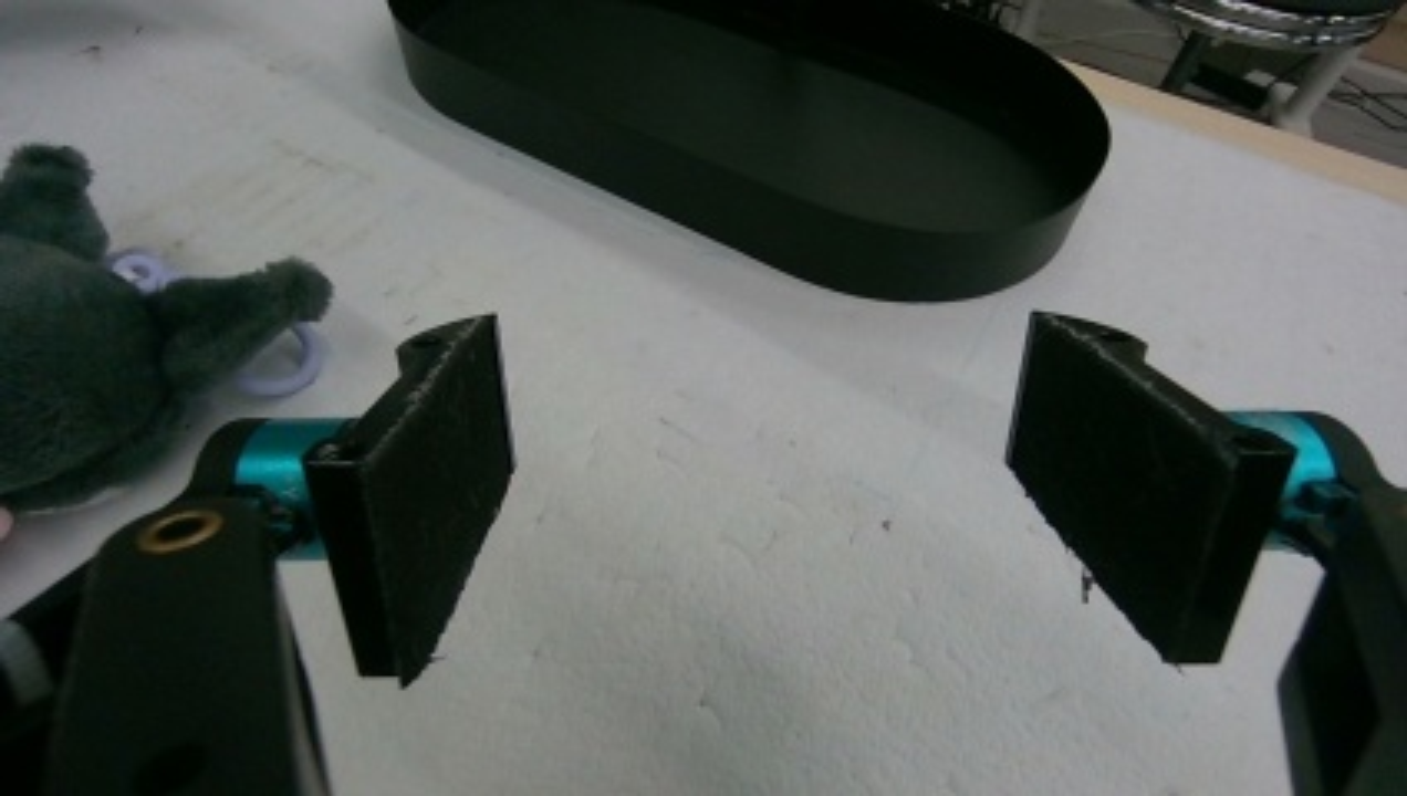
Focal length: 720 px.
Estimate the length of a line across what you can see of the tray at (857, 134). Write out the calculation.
Real size ≈ 21.1 cm
Edges: (522, 150), (1106, 150)
Size in pixels = 1106 - 522 = 584 px
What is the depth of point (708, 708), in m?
0.150
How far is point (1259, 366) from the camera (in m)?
0.229
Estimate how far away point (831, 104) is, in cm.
30.3
